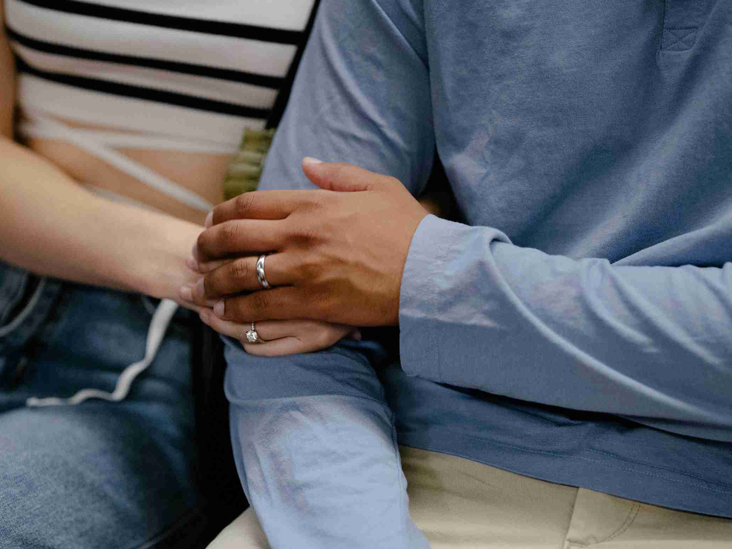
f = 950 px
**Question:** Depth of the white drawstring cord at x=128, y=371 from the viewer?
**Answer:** 63 cm.

